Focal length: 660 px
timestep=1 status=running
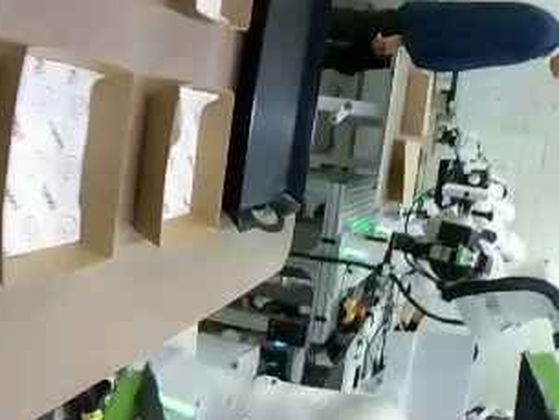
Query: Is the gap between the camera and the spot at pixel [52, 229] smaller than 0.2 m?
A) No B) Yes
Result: A
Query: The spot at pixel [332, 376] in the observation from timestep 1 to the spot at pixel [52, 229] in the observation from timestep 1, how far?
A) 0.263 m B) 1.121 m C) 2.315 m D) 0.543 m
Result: C
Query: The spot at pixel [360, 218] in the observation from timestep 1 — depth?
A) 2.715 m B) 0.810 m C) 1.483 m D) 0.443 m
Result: A
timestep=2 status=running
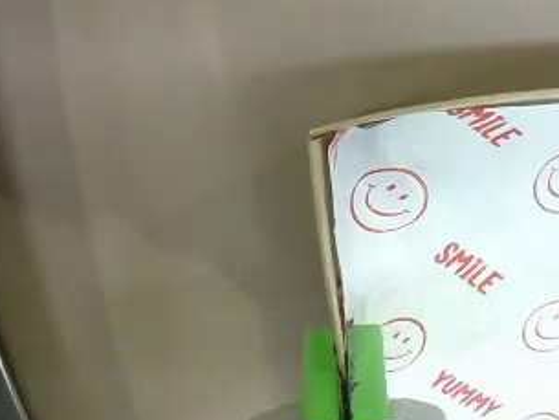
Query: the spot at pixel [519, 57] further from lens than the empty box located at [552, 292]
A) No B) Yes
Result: A
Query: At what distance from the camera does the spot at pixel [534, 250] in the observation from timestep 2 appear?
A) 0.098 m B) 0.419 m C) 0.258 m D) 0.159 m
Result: D
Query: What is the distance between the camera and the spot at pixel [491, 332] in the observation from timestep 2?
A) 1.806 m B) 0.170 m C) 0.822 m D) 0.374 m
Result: B
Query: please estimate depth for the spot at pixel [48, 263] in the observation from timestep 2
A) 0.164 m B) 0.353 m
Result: A
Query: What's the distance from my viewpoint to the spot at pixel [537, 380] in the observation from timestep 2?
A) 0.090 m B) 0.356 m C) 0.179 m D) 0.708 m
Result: C
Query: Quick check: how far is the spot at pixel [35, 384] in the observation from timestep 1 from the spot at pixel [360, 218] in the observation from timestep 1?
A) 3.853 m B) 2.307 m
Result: B
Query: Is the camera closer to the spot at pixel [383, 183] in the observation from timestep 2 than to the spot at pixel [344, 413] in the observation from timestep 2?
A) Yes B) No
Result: B
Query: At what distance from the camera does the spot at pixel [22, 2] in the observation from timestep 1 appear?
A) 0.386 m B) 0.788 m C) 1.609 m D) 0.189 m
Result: A
